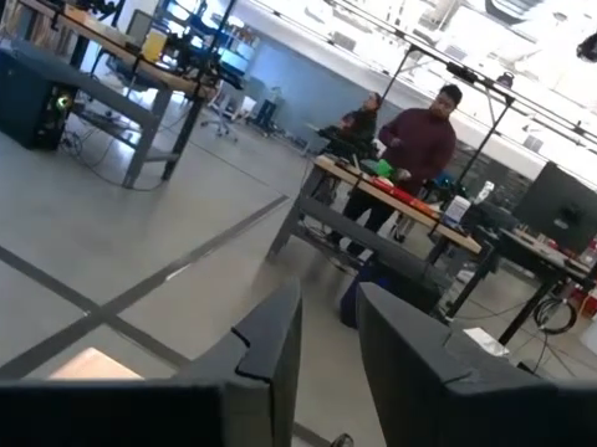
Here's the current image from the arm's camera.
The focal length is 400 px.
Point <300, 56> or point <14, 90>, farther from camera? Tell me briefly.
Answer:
Point <300, 56>, I'd say.
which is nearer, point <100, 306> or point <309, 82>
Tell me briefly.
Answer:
Point <100, 306> is closer.
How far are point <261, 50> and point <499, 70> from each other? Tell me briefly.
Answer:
2.53 m
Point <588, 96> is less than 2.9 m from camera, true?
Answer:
No.
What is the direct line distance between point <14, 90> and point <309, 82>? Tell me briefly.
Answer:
They're about 2.76 m apart.
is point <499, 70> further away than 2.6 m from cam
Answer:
Yes.
